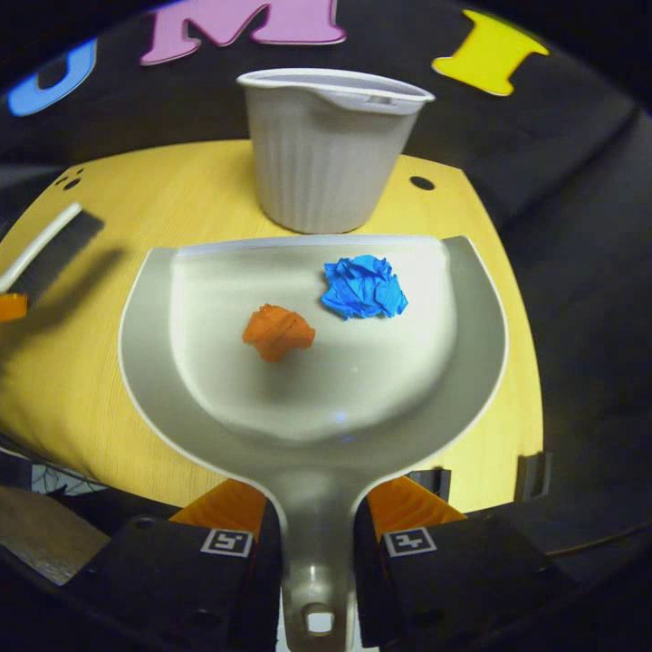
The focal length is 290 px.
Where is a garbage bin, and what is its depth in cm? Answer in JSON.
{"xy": [328, 154], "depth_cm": 23.7}
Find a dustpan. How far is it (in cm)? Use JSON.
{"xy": [314, 412], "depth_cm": 16.1}
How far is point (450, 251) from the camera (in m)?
0.178
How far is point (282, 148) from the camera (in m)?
0.239
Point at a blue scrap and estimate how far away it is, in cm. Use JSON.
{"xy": [365, 287], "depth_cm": 17.8}
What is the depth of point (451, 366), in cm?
15.7
